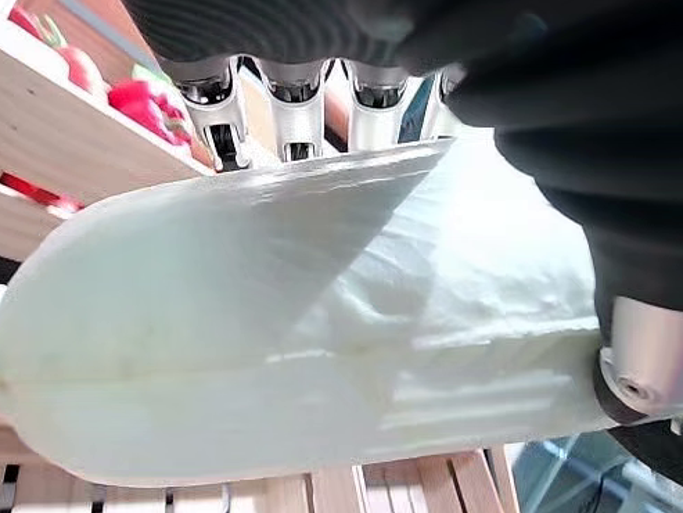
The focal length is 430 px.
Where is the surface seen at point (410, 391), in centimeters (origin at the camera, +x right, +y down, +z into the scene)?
(1.5, 3.0, 9.5)

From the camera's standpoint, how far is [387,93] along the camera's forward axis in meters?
0.133

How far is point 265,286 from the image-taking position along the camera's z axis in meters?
0.094

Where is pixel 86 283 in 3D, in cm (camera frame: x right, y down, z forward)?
(-5.9, 0.6, 10.0)

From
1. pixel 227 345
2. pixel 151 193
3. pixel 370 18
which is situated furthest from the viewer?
pixel 151 193

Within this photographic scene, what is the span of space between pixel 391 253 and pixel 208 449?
0.063 metres

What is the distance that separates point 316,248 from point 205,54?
0.047 m

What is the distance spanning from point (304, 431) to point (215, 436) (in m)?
0.021

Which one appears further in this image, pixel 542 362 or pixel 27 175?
pixel 27 175

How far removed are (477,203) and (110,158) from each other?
283 millimetres

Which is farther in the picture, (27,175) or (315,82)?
(27,175)

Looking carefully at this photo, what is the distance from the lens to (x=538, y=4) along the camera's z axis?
0.048m

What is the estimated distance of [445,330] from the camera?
0.298 feet

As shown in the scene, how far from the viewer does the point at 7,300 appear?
10.2 centimetres

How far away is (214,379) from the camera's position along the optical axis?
9.0 centimetres

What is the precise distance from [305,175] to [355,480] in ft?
1.505

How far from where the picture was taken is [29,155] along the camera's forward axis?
28.6cm

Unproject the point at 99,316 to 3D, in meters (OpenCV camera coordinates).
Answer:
(-0.054, 0.013, 0.095)

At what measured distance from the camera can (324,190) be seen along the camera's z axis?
105 mm

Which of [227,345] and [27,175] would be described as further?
[27,175]

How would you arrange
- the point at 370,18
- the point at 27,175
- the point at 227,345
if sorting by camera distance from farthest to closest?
1. the point at 27,175
2. the point at 227,345
3. the point at 370,18

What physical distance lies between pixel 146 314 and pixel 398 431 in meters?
0.062

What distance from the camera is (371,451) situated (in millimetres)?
100
